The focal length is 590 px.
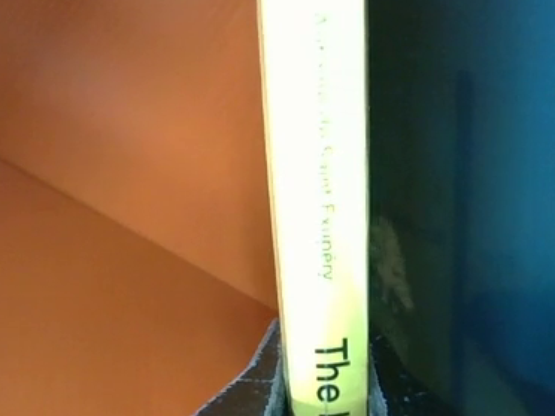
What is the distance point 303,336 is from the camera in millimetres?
92

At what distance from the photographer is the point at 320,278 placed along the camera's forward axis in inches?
3.53

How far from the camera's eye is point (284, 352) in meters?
0.095

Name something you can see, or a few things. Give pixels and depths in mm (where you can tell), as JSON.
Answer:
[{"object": "dark teal book", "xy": [551, 190]}, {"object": "yellow book", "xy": [312, 190], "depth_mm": 85}]

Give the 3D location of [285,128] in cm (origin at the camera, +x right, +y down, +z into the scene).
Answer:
(0.1, -1.1, 8.3)

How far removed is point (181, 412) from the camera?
22.5 cm

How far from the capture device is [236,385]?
9.9cm

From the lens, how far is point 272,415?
0.283 ft

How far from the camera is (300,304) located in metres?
0.091

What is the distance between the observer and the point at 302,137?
83 mm

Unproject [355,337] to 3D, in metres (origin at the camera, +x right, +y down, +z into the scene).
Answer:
(0.013, 0.021, 0.094)
